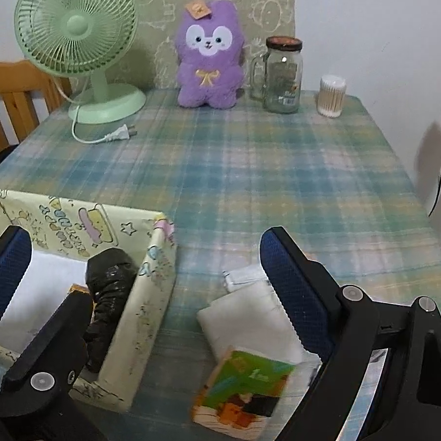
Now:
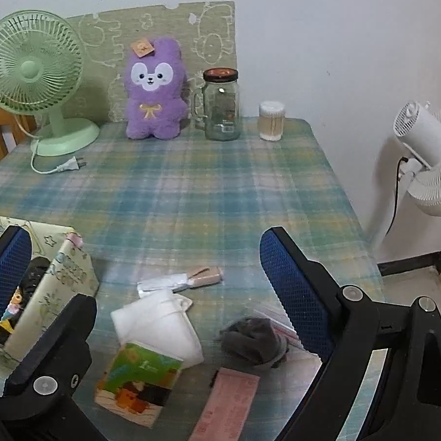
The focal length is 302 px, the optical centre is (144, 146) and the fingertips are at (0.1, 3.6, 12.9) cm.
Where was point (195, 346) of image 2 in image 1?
[298, 346]
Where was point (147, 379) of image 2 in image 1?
[257, 389]
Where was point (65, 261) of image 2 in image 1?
[158, 256]
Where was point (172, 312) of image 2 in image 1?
[272, 308]
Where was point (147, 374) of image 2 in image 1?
[257, 383]
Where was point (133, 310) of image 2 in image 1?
[227, 308]
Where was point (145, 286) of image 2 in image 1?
[236, 278]
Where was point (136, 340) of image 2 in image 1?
[241, 345]
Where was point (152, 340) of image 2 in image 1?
[259, 344]
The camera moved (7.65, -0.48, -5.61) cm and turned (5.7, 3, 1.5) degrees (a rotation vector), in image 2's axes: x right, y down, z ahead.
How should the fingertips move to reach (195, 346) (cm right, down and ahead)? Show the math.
Same point in image 1: (298, 346)
Lens distortion: too large to triangulate
Estimated depth: about 23.5 cm
Right of the camera: about 4.8 cm
Down from the camera: about 18.7 cm
Offset = (right, down, depth) - fingertips = (4.8, 18.7, 23.5) - (0.1, 3.6, 12.9) = (4.7, 15.1, 10.6) cm
Would the fingertips close on that exact spot? no
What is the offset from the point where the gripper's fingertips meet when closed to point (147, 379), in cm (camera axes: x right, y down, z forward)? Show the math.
Same point in image 1: (257, 389)
Lens distortion: too large to triangulate
Estimated depth: about 19.8 cm
Right of the camera: about 0.3 cm
Down from the camera: about 19.5 cm
Offset = (right, down, depth) - fingertips = (0.3, 19.5, 19.8) - (0.1, 3.6, 12.9) = (0.2, 15.9, 6.9) cm
Would the fingertips close on that exact spot? no
